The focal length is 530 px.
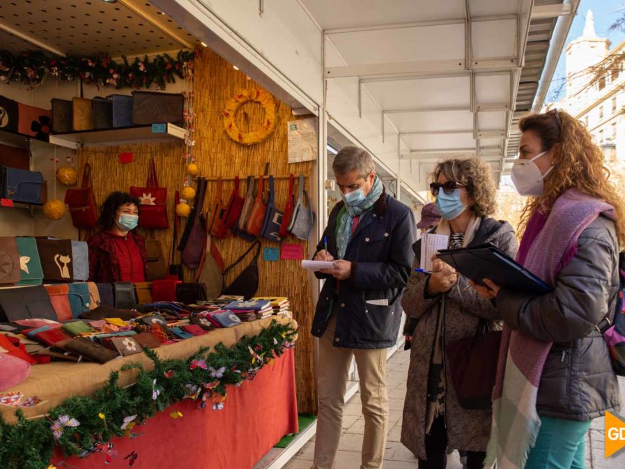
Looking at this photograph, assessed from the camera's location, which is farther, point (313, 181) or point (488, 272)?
point (313, 181)

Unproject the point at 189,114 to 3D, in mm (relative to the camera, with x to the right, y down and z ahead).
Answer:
(-1005, -983, 4317)

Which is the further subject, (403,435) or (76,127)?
(76,127)

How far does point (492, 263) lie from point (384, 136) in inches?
232

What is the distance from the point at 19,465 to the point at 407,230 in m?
1.97

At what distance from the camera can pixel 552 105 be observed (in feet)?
13.4

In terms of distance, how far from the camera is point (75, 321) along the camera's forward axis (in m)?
2.27

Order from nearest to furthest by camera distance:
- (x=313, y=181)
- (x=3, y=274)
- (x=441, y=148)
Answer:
(x=3, y=274)
(x=313, y=181)
(x=441, y=148)

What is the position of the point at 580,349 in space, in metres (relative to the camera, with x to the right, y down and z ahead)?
(0.74, 0.32, 1.45)

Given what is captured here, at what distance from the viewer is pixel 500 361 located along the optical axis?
5.70 feet

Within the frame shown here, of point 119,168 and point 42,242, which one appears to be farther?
point 119,168

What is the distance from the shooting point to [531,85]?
5389 mm

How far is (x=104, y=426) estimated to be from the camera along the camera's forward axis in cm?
167

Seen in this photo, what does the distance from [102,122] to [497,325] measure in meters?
3.50

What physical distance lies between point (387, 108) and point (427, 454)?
530 cm

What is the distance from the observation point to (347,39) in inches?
179

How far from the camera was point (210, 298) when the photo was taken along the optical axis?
409cm

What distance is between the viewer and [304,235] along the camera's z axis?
4.07 meters

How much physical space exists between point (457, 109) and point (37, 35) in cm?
473

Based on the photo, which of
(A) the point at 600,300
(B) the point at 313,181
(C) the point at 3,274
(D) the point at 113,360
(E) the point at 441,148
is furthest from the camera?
(E) the point at 441,148

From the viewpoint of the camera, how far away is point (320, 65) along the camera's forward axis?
4277mm

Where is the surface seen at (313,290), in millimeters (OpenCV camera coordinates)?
(11, 439, 4148)

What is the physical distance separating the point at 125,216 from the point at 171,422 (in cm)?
206
